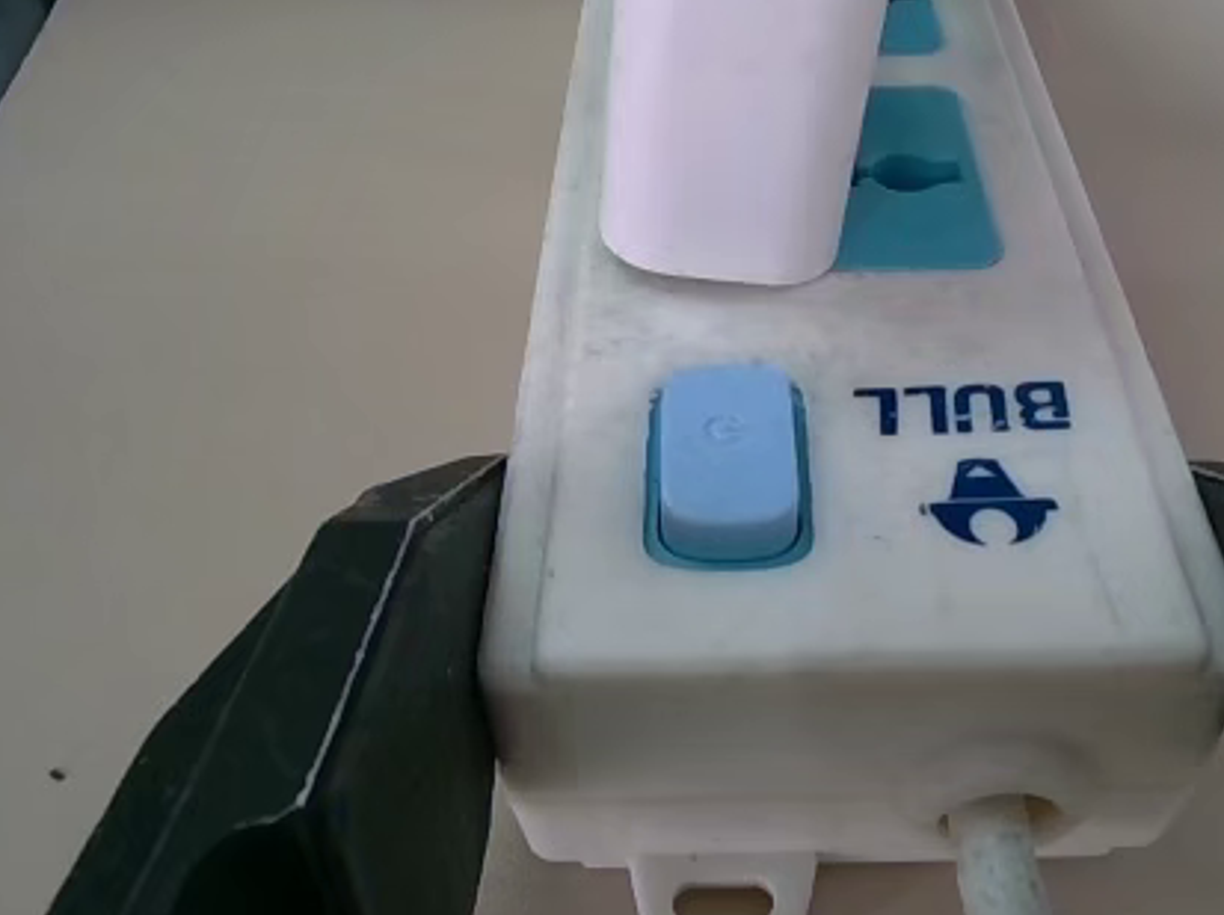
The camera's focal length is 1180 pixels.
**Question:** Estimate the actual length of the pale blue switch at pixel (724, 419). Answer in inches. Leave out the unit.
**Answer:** 0.6

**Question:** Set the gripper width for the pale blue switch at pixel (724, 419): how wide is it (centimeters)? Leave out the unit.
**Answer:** 1.1

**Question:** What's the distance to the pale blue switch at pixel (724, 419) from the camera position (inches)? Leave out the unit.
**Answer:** 3.6

